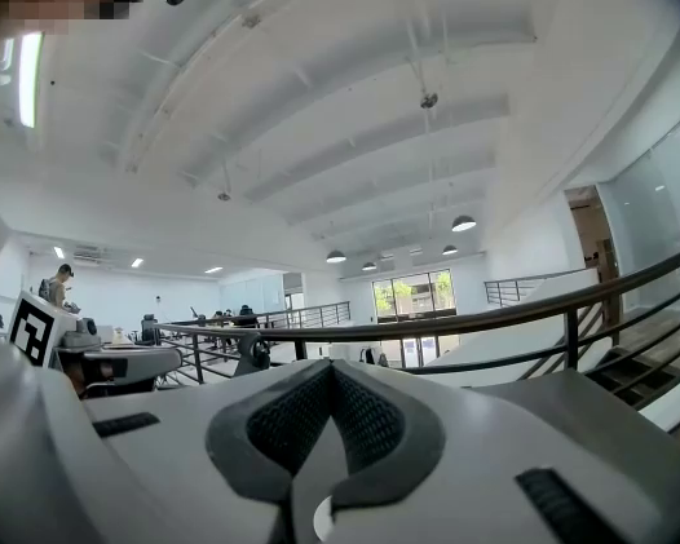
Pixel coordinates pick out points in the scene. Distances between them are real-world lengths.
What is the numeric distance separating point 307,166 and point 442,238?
518.8 cm

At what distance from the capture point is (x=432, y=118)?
2.593 meters

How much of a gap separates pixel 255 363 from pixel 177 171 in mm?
4004

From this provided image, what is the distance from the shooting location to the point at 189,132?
2117 mm

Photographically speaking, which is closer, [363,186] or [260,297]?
[363,186]

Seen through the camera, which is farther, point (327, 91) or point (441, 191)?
point (441, 191)

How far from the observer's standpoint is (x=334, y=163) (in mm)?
3519

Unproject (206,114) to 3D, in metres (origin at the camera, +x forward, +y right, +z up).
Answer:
(1.940, -1.870, 2.200)

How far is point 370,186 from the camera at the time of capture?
4.619m

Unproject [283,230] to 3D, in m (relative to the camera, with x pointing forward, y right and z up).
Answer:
(5.539, -1.651, 1.213)

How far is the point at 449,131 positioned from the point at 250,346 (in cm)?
433.7

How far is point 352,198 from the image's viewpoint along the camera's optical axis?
16.144ft

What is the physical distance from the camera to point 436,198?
5056mm

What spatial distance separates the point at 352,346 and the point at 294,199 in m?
5.779

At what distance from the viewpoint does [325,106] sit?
2.331 meters

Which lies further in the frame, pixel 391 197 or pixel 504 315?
pixel 391 197

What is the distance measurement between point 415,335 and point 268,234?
501.3 centimetres

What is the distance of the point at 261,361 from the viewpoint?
954 mm

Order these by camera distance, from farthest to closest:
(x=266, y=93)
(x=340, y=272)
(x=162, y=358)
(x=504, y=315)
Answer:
1. (x=340, y=272)
2. (x=266, y=93)
3. (x=504, y=315)
4. (x=162, y=358)

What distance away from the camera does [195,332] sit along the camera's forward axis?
1498 millimetres

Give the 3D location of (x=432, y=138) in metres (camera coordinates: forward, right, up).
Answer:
(3.072, 1.764, 2.505)

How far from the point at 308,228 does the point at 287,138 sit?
3.410m

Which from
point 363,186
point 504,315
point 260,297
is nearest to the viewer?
point 504,315
